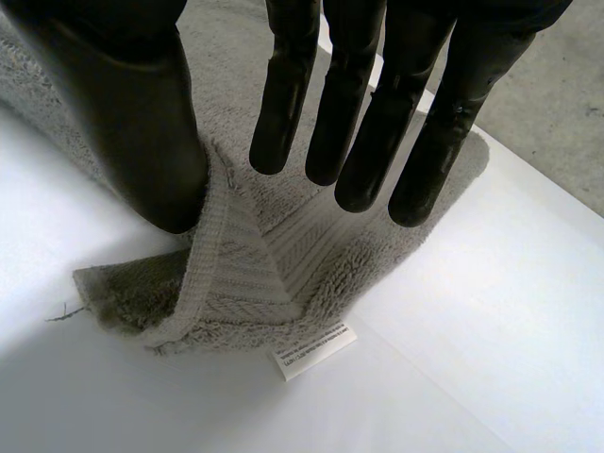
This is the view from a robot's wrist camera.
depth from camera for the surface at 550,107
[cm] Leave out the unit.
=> 55.4
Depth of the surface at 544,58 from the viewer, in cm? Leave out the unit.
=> 53.4
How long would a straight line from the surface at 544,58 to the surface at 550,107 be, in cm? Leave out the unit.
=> 7.2
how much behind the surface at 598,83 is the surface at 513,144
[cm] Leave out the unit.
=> 8.2
